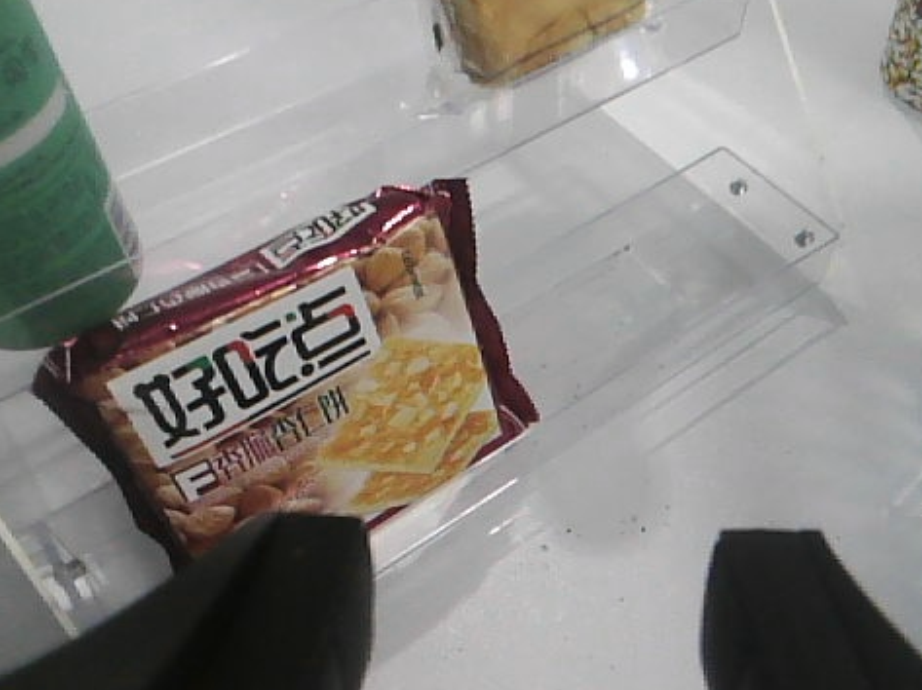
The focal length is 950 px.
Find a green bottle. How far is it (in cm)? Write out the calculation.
Position in the image: (28, 232)
Edge pixels: (30, 4), (30, 347)
Size in pixels = 347 - 4 = 343 px
Physical size ≈ 10.0 cm
Depth = focal length · physical size / size in pixels = 950 · 10.0 / 343 = 27.7 cm
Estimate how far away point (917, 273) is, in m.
0.468
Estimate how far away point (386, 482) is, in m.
0.353
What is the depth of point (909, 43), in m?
0.517
